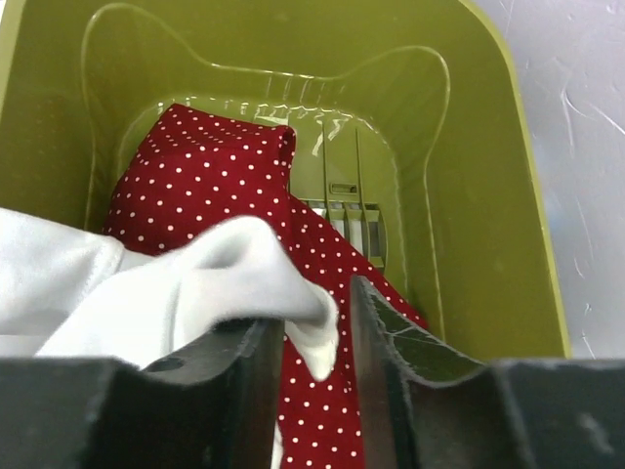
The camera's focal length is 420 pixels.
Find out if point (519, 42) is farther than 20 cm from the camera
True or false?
true

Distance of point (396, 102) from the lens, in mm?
357

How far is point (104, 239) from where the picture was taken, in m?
0.204

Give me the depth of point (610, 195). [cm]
30.7

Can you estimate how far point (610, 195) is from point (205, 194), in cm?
29.1

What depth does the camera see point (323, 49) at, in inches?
12.8

